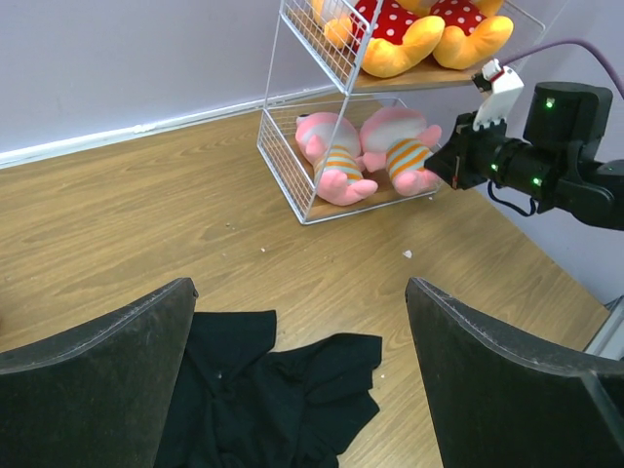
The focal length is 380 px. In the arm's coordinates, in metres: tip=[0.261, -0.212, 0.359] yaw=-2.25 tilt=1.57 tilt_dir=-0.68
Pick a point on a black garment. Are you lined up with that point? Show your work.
Black garment: pixel (250, 409)
Where the gripper would land, going straight down: (234, 449)
Gap right in the picture ≈ 0.012 m
Gap up in the picture ≈ 0.041 m
Picture right, in the arm's axes = (cos(yaw), sin(yaw)) = (cos(-2.25), sin(-2.25)) = (-0.628, -0.778)
Picture up, in the arm's axes = (-sin(yaw), cos(yaw)) = (0.778, -0.628)
Move = gap right × picture right + gap up × picture up = 0.012 × (-0.628, -0.778) + 0.041 × (0.778, -0.628) = (0.024, -0.035) m
New position = tip + move = (0.261, -0.212) + (0.024, -0.035) = (0.285, -0.247) m
Distance to move = √(0.024² + (-0.035)²) = 0.042 m
Lined up (within 0.02 m)? 0.042 ≥ 0.02, so no
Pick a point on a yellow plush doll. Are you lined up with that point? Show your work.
Yellow plush doll: pixel (404, 38)
Where the gripper would land, going straight down: (234, 449)
Gap right in the picture ≈ 0.117 m
Gap up in the picture ≈ 0.366 m
Picture right, in the arm's axes = (cos(yaw), sin(yaw)) = (cos(-2.25), sin(-2.25)) = (-0.628, -0.778)
Picture up, in the arm's axes = (-sin(yaw), cos(yaw)) = (0.778, -0.628)
Move = gap right × picture right + gap up × picture up = 0.117 × (-0.628, -0.778) + 0.366 × (0.778, -0.628) = (0.211, -0.321) m
New position = tip + move = (0.261, -0.212) + (0.211, -0.321) = (0.472, -0.533) m
Distance to move = √(0.211² + (-0.321)²) = 0.384 m
Lined up (within 0.02 m)? 0.384 ≥ 0.02, so no
